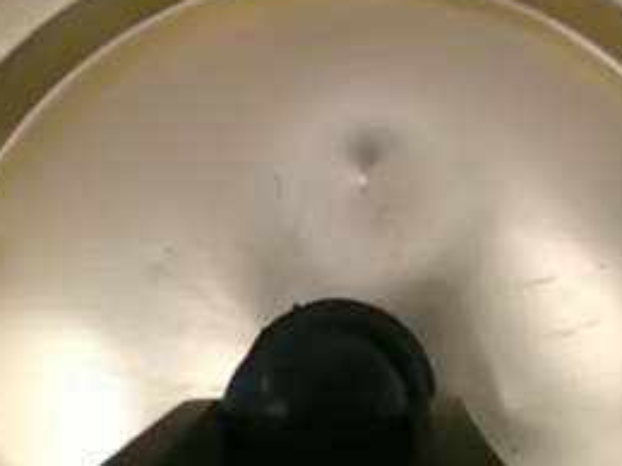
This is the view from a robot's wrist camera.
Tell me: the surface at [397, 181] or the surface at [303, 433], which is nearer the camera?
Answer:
The surface at [303, 433]
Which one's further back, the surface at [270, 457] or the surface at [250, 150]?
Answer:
The surface at [250, 150]
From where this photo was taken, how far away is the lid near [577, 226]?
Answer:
137 mm
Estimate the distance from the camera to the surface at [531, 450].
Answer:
136 mm
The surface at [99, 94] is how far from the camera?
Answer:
152 mm
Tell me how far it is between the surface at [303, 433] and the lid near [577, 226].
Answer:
51 mm
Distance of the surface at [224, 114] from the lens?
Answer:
148 mm
